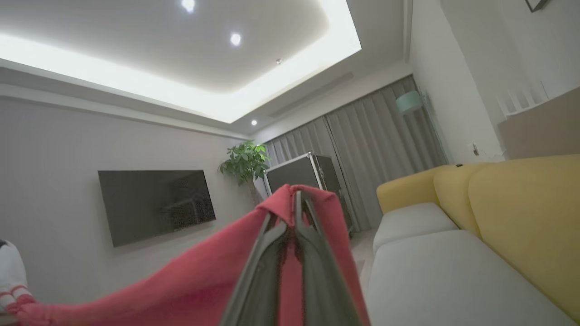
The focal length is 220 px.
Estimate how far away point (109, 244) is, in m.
1.932
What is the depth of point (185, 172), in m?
2.803
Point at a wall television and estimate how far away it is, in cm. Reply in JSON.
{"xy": [156, 204], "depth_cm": 233.5}
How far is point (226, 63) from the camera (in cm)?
262.0
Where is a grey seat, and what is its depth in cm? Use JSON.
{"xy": [453, 280], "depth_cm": 77.2}
